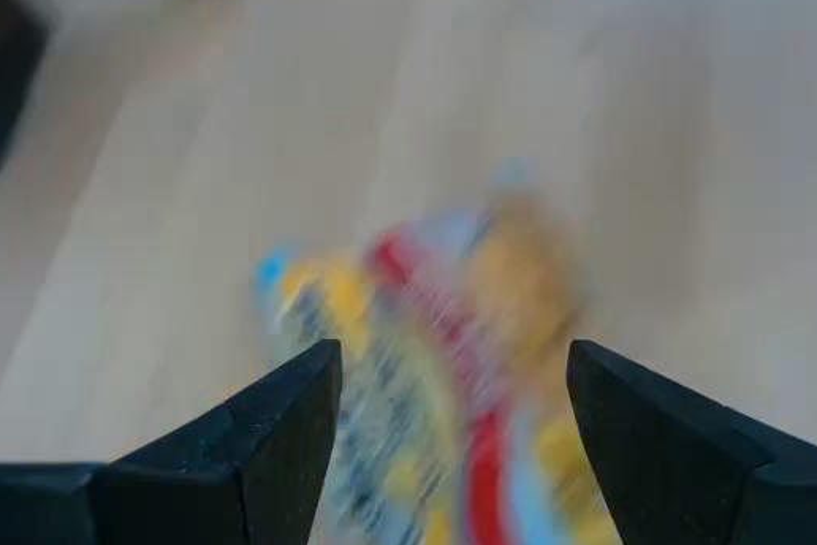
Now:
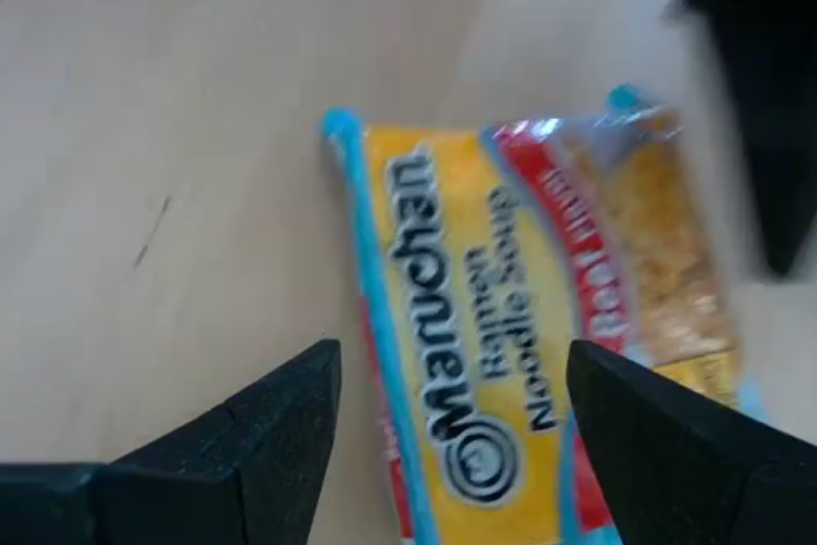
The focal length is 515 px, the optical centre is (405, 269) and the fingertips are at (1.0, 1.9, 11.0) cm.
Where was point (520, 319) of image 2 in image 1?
[400, 418]
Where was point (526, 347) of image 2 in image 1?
[408, 436]
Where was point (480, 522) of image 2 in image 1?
out of view
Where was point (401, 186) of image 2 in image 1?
[306, 314]
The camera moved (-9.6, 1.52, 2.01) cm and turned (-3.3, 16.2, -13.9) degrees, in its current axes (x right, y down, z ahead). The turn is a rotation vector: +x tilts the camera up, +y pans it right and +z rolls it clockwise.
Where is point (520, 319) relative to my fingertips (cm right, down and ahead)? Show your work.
Match in image 1: (400, 418)
Lens distortion: small
Without the rotation = (400, 418) rotated by (3.3, -16.2, 13.9) degrees = (218, 370)
Shift in x = 218 - 520 = -302 px
Pixels from centre = 218 - 405 = -187 px
Depth = (focal length * move right - pixels from centre * move ahead) / shift = (515 * (-9.6) - (-187) * 2.01) / (-302) = (-4944 - (-375.87)) / (-302) = -4568.13 / (-302) = 15.1 cm
Right of the camera = (x - centre x) * depth / focal length = (520 - 405) * 15.1 / 515 = 3.4 cm
Down from the camera = (y - centre y) * depth / focal length = (319 - 269) * 15.1 / 515 = 1.5 cm
Offset = (right, down, depth) - fingertips = (3.4, 1.5, 15.1) - (1.0, 1.9, 11.0) = (2.4, -0.4, 4.1) cm
If I closed now, would that point be between the fingertips? no
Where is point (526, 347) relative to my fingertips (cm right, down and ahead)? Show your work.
Match in image 1: (408, 436)
Lens distortion: small
Without the rotation = (408, 436) rotated by (3.3, -16.2, 13.9) degrees = (222, 389)
Shift in x = 222 - 526 = -304 px
Pixels from centre = 222 - 405 = -183 px
Depth = (focal length * move right - pixels from centre * move ahead) / shift = (515 * (-9.6) - (-183) * 2.01) / (-304) = (-4944 - (-367.83)) / (-304) = -4576.17 / (-304) = 15.1 cm
Right of the camera = (x - centre x) * depth / focal length = (526 - 405) * 15.1 / 515 = 3.5 cm
Down from the camera = (y - centre y) * depth / focal length = (347 - 269) * 15.1 / 515 = 2.3 cm
Offset = (right, down, depth) - fingertips = (3.5, 2.3, 15.1) - (1.0, 1.9, 11.0) = (2.5, 0.4, 4.1) cm
If I closed now, would that point be between the fingertips? no
